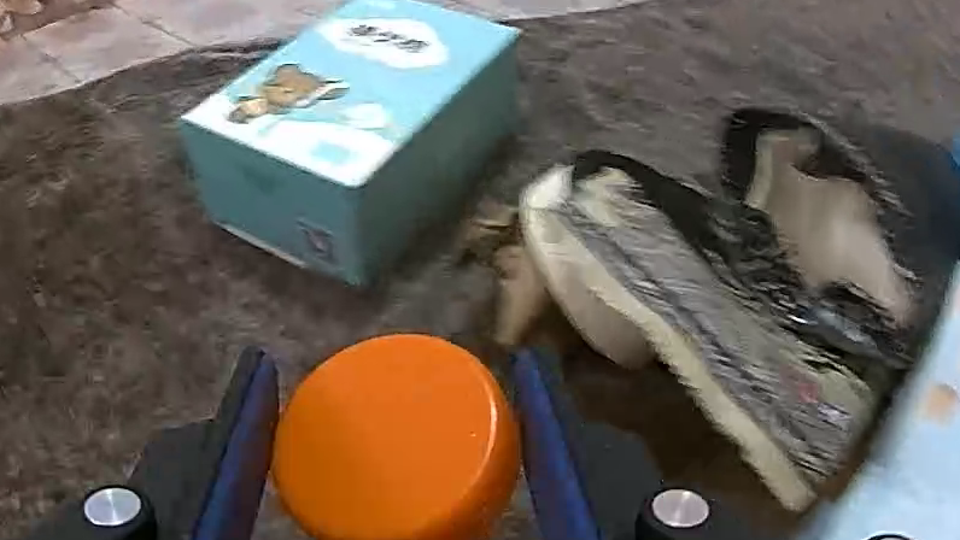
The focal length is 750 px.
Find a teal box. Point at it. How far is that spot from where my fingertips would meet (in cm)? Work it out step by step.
Where the fingertips would meet: at (390, 380), depth: about 13.1 cm
Teal box: at (369, 123), depth: about 22.6 cm
Forward = object depth - fingertip depth = 22.6 - 13.1 = 9.5 cm
Right of the fingertips: about -0.6 cm
Down from the fingertips: about -5.4 cm
Straight-line distance = sqrt(forward^2 + right^2 + down^2) = sqrt(9.5^2 + (-0.6)^2 + (-5.4)^2) = 10.9 cm
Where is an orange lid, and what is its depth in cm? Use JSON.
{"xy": [396, 450], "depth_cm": 10.5}
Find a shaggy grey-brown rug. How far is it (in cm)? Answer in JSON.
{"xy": [15, 292], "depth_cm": 23.3}
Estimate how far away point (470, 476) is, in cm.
9.9
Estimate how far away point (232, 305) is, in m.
0.227
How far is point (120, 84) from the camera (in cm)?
35.0
